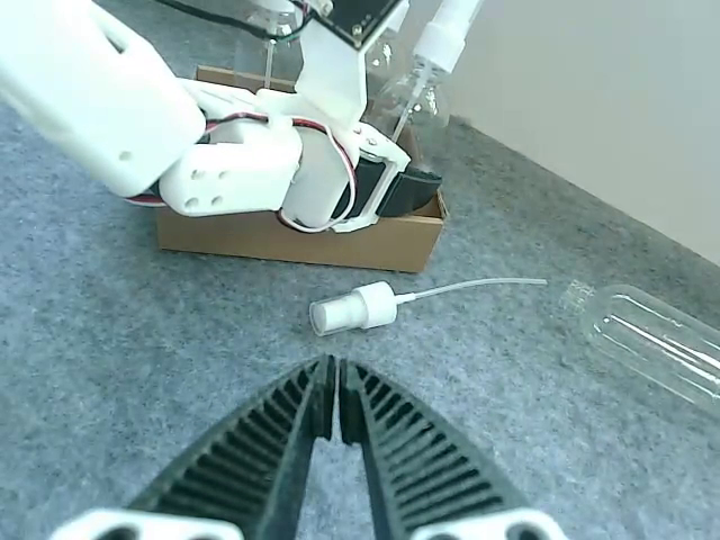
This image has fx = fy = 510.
**Tell me by how much the point at <171, 35> is farther from the camera than the point at <254, 123>.
1) 6.1 cm 2) 13.3 cm 3) 28.9 cm**
3

**So how far is the point at <406, 435> from the point at <408, 465>? (in cm)**
0.8 cm

**What is the distance between the camera and the point at <693, 269>?
1) 16.7 cm 2) 39.1 cm 3) 25.6 cm 4) 11.0 cm**
2

**From the camera, how far is the point at <406, 435>?
1) 20.4 cm 2) 85.4 cm 3) 41.7 cm 4) 10.0 cm**
4

**Tell me how far into the scene the point at <75, 312> sits, measured from the camera.
1) 8.1 cm 2) 13.8 cm 3) 23.5 cm 4) 4.7 cm**
3

**please estimate depth for the point at <408, 465>
1) 9.2 cm 2) 13.3 cm**
1

**What distance is the point at <511, 108> from the camera at?
1) 122.5 cm 2) 200.6 cm 3) 74.8 cm 4) 45.7 cm**
4

**What is the direct line distance between the point at <511, 108> and the point at <693, 269>?
1) 20.0 cm 2) 37.0 cm**
1

